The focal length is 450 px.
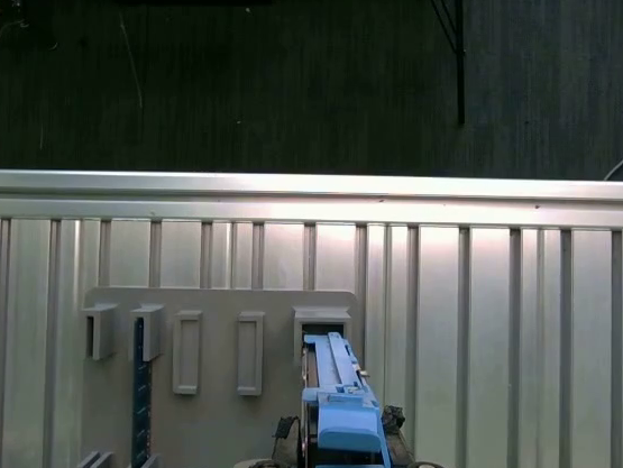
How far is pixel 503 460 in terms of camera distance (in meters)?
0.33

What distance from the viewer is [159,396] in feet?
1.06

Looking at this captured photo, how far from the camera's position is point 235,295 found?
32.9cm

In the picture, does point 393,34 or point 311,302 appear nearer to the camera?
point 311,302

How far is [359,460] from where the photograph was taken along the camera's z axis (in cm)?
12.1

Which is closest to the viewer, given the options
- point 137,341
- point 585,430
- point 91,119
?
point 137,341

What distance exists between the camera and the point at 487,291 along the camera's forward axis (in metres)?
0.34

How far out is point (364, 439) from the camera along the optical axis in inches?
4.74

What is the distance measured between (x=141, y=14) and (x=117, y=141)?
1.110 feet

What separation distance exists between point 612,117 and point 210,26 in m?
1.05

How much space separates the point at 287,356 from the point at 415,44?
103.3 centimetres

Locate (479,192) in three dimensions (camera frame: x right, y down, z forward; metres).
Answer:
(0.129, -0.032, 0.342)

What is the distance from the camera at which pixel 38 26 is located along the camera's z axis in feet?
3.71

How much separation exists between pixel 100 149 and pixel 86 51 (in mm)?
261

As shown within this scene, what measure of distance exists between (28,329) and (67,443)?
0.304 feet

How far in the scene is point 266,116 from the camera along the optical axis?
3.700ft

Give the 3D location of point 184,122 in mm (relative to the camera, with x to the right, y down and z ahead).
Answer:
(-322, -282, 1130)

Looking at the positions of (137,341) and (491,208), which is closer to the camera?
(137,341)

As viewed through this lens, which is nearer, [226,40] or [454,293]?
[454,293]

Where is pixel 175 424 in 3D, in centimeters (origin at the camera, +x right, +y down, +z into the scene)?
(-10.1, 14.1, 32.3)

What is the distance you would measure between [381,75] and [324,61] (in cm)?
14.7

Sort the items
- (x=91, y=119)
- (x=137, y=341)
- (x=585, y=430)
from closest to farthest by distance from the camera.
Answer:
(x=137, y=341), (x=585, y=430), (x=91, y=119)

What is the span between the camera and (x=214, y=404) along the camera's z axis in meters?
0.32
